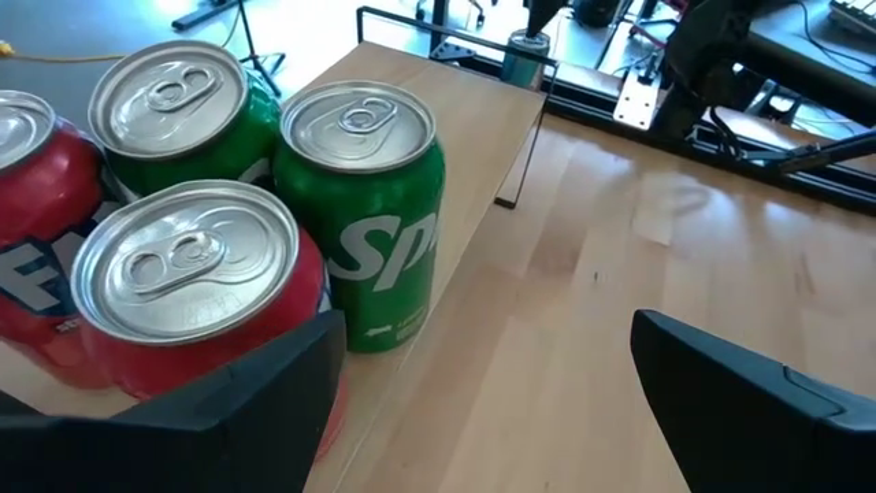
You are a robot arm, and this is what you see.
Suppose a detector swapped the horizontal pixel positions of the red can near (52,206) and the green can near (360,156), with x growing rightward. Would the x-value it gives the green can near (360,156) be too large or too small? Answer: Too small.
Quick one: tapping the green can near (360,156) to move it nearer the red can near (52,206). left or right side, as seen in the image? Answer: Right.
